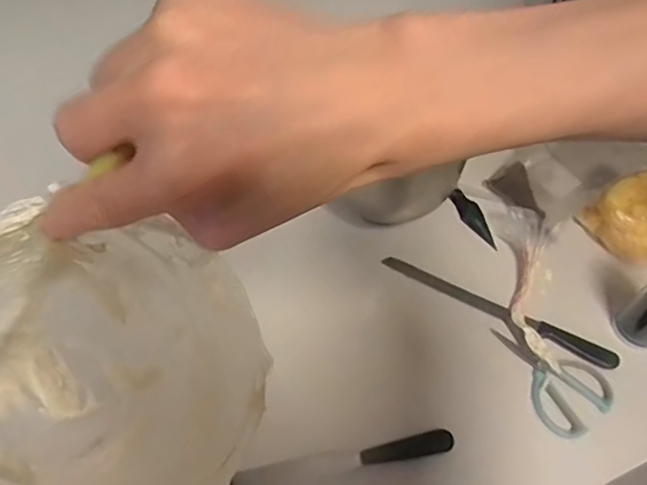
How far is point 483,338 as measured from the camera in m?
0.875

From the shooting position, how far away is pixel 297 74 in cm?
20.1

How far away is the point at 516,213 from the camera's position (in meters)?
0.947

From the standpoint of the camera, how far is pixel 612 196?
3.237ft

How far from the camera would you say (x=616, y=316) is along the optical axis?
92.0cm

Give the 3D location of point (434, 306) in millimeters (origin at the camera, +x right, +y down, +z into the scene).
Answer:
(173, 100, 904)

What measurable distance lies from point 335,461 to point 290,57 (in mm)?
662

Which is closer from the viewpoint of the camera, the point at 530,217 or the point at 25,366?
the point at 25,366

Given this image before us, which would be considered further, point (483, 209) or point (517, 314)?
point (483, 209)

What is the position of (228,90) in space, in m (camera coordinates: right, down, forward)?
(-0.031, -0.050, 0.187)

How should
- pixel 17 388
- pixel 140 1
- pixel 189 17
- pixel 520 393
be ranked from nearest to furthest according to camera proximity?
pixel 189 17 → pixel 17 388 → pixel 140 1 → pixel 520 393

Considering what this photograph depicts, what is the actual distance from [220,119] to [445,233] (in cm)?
87.9

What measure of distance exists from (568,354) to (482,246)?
0.745ft

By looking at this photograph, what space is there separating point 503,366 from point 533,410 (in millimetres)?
72

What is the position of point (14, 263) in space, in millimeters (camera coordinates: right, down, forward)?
(-155, 10, 286)

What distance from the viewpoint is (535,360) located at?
853mm

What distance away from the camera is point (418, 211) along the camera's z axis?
0.878 m

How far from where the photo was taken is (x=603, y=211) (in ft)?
3.198

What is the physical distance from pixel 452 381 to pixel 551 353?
15.0 centimetres

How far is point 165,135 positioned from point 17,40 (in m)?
0.716

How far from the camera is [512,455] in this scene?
79.7 centimetres

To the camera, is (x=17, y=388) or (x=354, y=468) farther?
(x=354, y=468)

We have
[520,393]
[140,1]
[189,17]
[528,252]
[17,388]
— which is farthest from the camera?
[528,252]
